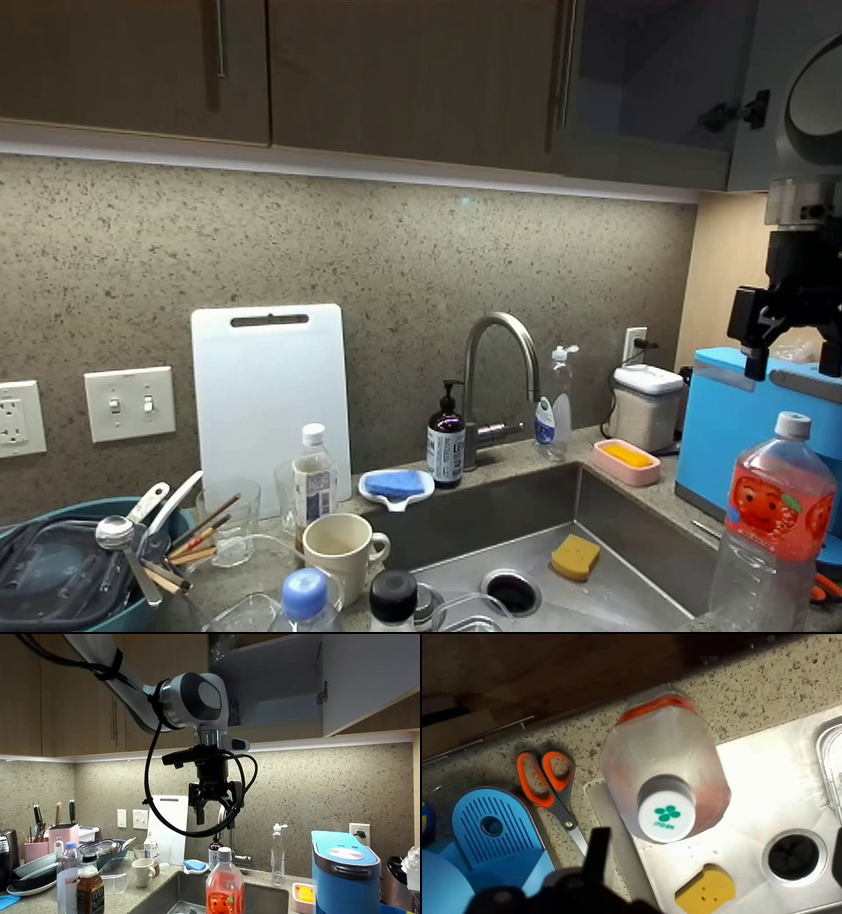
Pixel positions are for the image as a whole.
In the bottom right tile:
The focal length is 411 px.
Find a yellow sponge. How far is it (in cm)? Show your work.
Pixel: (706, 892)
Endpoints: (686, 912), (728, 874)
Size in pixels = √((728 - 686)² + (912 - 874)²) = 57 px
Real size ≈ 10.3 cm
Depth = focal length × real size / size in pixels = 411 × 10.3 / 57 = 74.3 cm
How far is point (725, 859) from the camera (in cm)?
72.2
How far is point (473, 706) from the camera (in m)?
1.299
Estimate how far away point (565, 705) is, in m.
1.296
